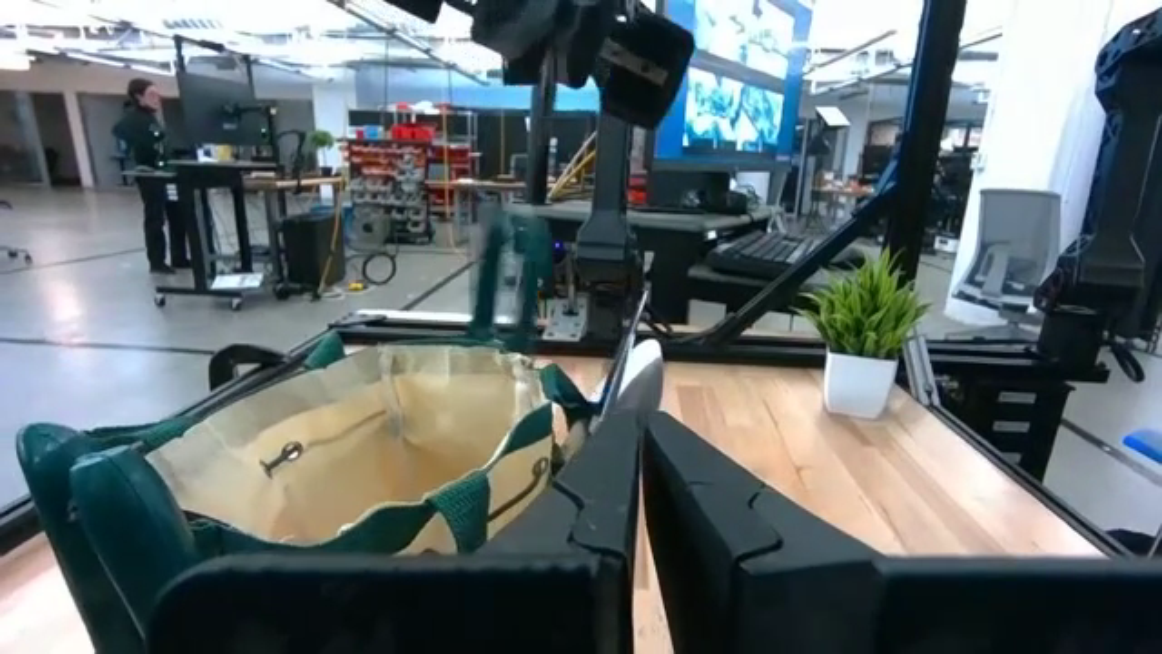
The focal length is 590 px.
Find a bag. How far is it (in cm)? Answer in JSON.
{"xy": [382, 456], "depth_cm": 26.4}
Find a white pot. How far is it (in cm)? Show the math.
Pixel: (857, 378)
Edges: (824, 381), (889, 390)
Size in the image = √((889 − 824)² + (390 − 381)²) = 66 px
Physical size ≈ 5.0 cm
Distance from the camera = focal length × physical size / size in the image = 590 × 5.0 / 66 = 44.7 cm
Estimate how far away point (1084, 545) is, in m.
0.329
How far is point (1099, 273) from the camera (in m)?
0.718
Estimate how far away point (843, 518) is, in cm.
35.5
